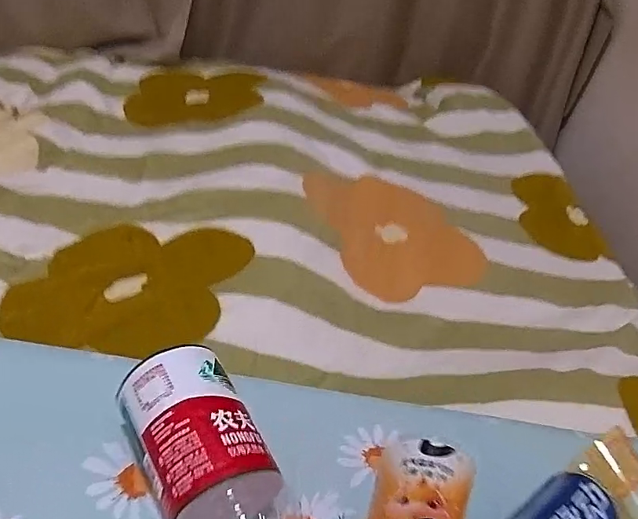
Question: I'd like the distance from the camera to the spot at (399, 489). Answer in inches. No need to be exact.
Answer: 11 inches

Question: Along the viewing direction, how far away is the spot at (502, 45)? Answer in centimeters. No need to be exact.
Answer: 139 centimeters

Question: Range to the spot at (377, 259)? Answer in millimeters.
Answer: 812 millimeters

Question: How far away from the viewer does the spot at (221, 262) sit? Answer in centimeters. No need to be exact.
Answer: 70 centimeters

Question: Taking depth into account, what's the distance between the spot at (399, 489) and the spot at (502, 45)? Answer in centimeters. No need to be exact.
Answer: 136 centimeters

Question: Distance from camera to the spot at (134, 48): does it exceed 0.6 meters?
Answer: yes

